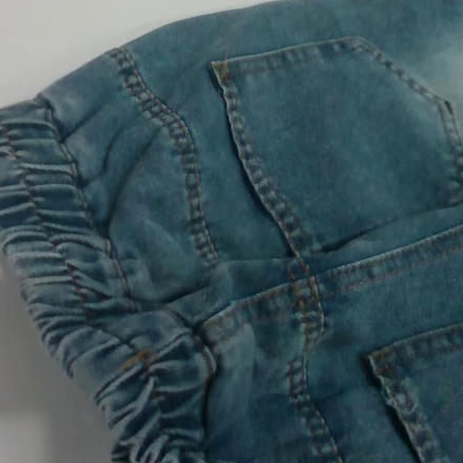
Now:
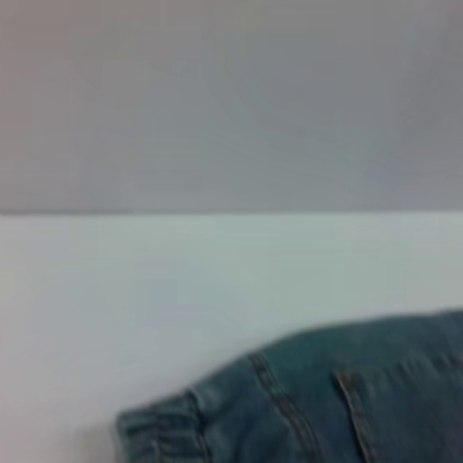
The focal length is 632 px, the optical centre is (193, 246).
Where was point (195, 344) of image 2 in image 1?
[52, 46]
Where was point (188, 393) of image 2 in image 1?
[42, 100]
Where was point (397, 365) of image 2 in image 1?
[282, 54]
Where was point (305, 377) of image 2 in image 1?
[178, 73]
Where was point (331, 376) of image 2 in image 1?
[207, 70]
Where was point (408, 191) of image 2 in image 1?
out of view
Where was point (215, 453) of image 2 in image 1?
[82, 161]
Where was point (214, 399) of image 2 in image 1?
[75, 106]
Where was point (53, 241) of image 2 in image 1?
out of view
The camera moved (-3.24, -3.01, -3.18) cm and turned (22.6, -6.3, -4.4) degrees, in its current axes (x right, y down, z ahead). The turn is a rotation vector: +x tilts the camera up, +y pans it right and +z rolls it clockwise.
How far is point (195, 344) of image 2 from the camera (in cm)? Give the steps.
Match in image 1: (52, 46)
Lens distortion: small
With the camera's turn undone = (52, 46) rotated by (-22.6, 6.3, 4.4) degrees = (134, 296)
Disparity in x = 134 - 195 = -61 px
Pixels from centre = 134 - 193 = -59 px
Depth = (focal length · move right - pixels from centre · move ahead) / disparity = (632 · (-3.24) - (-59) · (-3.18)) / (-61) = (-2047.68 - 187.62) / (-61) = -2235.3 / (-61) = 36.6 cm
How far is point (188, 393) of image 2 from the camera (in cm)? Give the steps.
Match in image 1: (42, 100)
Lens distortion: small
With the camera's turn undone = (42, 100) rotated by (-22.6, 6.3, 4.4) degrees = (118, 345)
Disparity in x = 118 - 188 = -70 px
Pixels from centre = 118 - 193 = -75 px
Depth = (focal length · move right - pixels from centre · move ahead) / disparity = (632 · (-3.24) - (-75) · (-3.18)) / (-70) = (-2047.68 - 238.5) / (-70) = -2286.18 / (-70) = 32.7 cm
